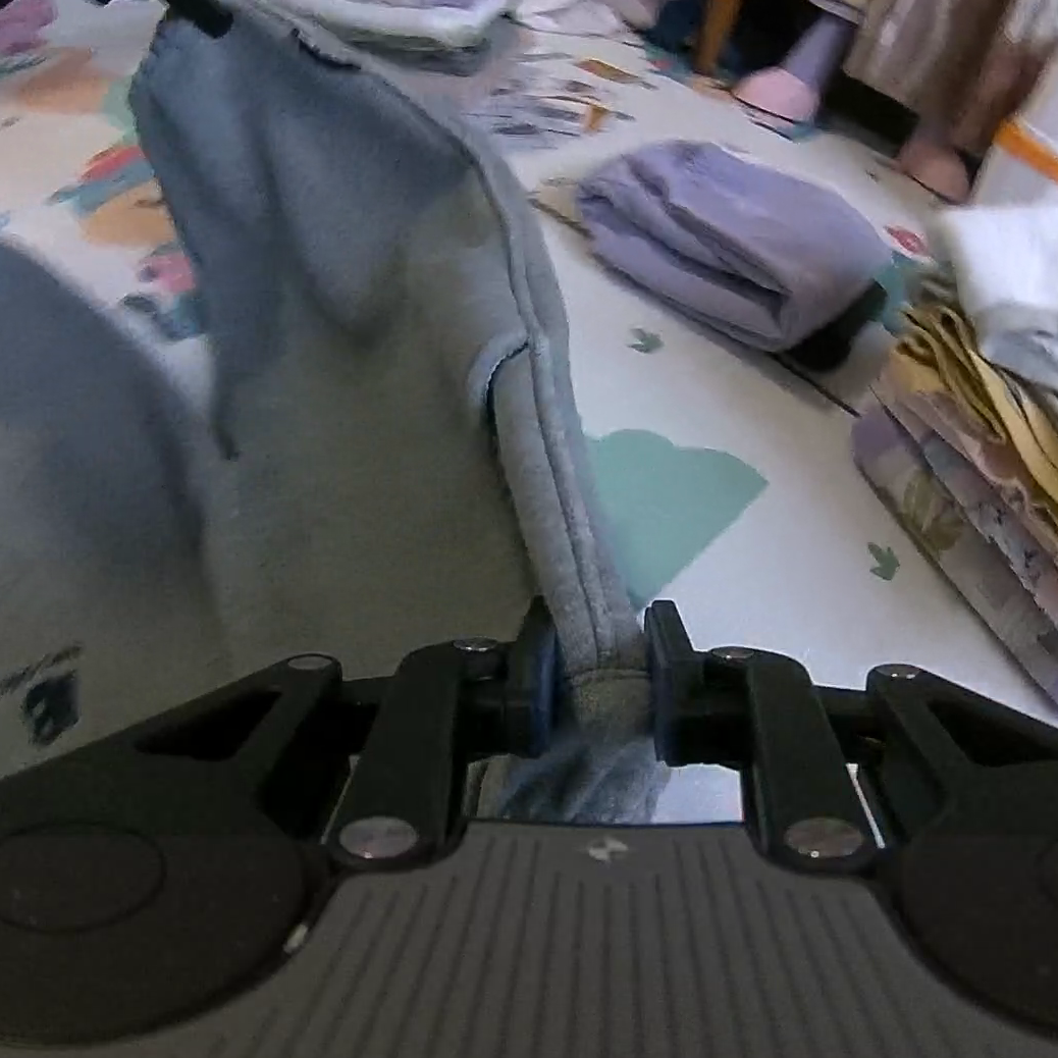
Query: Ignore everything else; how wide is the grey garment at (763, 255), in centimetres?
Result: roughly 19.1 centimetres
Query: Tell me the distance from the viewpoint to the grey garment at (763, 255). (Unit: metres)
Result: I'd estimate 0.447 metres.
